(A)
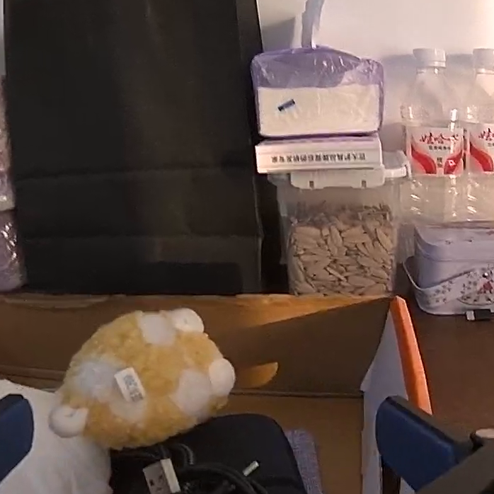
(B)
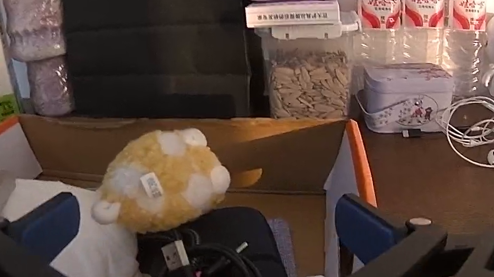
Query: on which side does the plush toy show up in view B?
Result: left
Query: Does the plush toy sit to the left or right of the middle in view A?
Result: left
